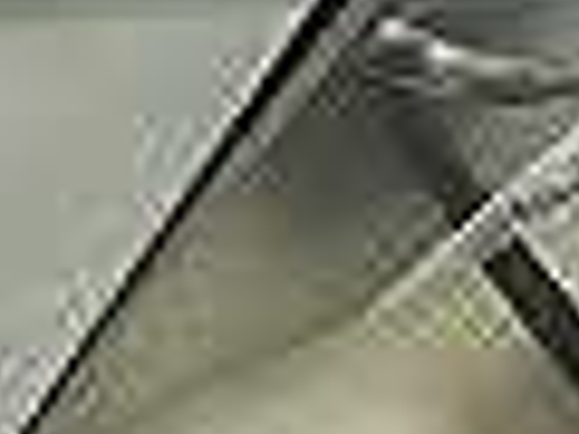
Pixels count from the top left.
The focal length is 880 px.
Do you think the spot at pixel (342,72) or the spot at pixel (342,371) is closer to the camera? -> spot at pixel (342,72)
How far off is the spot at pixel (574,236) from whoever took this picture, in centimeters? Leave out the unit. -> 159
Please report the distance between the lens and the spot at pixel (43,390). [centimeters] Leave out the unit. -> 72
which one closer to camera, the spot at pixel (525,352) or the spot at pixel (352,429)? -> spot at pixel (352,429)
From this vantage point, how far off is the spot at pixel (506,409), in centimeters? Leave out the unit. -> 153
How distant is the spot at pixel (342,371) from the spot at pixel (506,409), in centimeters? Leave out the unit. -> 34
